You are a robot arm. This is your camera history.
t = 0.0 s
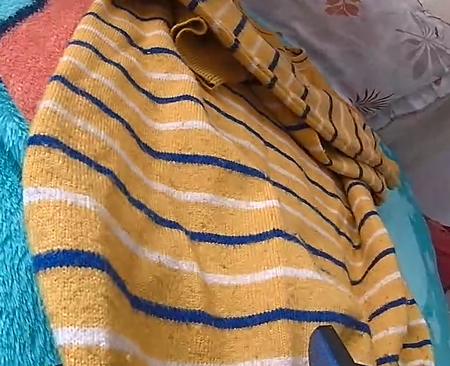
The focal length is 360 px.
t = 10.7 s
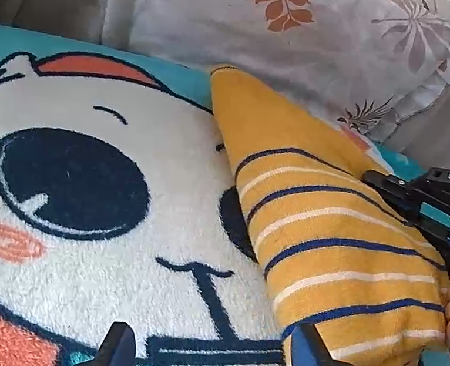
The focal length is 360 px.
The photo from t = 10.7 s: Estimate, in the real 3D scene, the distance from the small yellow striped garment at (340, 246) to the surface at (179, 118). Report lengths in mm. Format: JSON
{"estimate_mm": 190}
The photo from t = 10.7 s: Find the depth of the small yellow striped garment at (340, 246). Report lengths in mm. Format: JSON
{"estimate_mm": 196}
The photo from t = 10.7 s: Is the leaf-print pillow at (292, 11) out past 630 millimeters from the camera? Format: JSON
{"estimate": false}
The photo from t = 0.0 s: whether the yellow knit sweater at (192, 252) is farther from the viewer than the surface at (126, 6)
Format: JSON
{"estimate": false}
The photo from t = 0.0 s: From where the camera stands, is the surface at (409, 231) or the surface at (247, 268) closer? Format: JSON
{"estimate": "surface at (247, 268)"}
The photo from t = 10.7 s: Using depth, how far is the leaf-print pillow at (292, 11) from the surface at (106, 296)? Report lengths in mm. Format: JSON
{"estimate_mm": 316}
